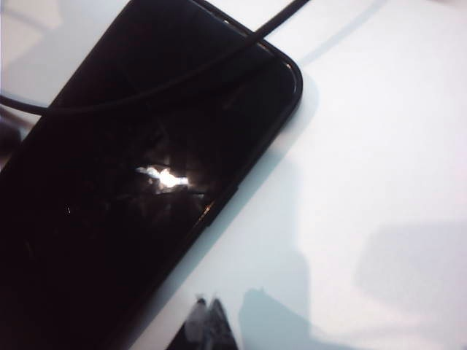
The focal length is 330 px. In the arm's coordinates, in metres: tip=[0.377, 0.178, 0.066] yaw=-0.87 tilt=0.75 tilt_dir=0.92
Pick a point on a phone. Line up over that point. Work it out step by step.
Phone: pixel (109, 193)
Going straight down, the gripper lands at: (231, 286)
Gap right in the image ≈ -0.050 m
Gap up in the image ≈ 0.035 m
Image right, in the arm's axes = (cos(yaw), sin(yaw)) = (cos(-0.87), sin(-0.87)) = (0.645, -0.764)
Image up, in the arm's axes = (-sin(yaw), cos(yaw)) = (0.764, 0.645)
Move = gap right × image right + gap up × image up = -0.050 × (0.645, -0.764) + 0.035 × (0.764, 0.645) = (-0.006, 0.061) m
New position = tip + move = (0.377, 0.178) + (-0.006, 0.061) = (0.371, 0.239) m
Distance to move = √((-0.006)² + 0.061²) = 0.061 m
Lined up before the move (within 0.02 m)? 0.061 ≥ 0.02, so no
